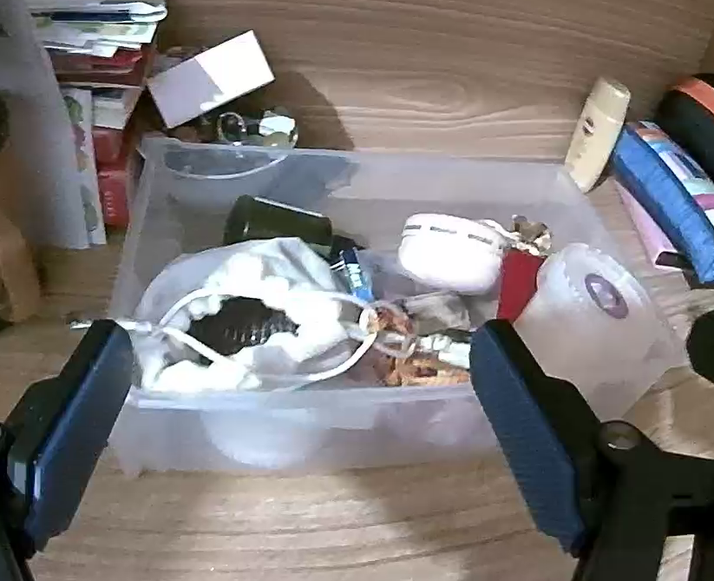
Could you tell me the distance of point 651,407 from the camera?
0.293 metres

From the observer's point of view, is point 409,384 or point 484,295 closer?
point 409,384

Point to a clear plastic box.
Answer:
(303, 421)

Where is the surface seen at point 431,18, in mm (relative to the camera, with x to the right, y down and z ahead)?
(59, -197, 354)

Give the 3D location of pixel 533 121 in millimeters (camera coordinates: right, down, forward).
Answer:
(160, -144, 440)

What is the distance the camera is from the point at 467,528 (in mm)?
231

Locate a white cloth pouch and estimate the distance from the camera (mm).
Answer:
(252, 286), 175 mm

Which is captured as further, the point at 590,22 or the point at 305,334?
the point at 590,22

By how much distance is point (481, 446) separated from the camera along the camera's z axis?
0.252 metres

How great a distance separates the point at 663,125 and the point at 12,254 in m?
0.504

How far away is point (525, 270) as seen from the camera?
0.296 m

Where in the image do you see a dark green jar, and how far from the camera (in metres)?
[277,221], 0.283 metres

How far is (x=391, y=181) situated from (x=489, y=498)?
0.187 metres

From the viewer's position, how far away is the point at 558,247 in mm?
332

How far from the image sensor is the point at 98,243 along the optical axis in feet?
1.014

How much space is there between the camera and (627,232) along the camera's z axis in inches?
16.43

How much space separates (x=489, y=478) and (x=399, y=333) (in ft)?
0.374

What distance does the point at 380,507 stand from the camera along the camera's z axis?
0.764ft

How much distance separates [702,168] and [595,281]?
250mm

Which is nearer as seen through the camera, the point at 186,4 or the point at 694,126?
the point at 186,4
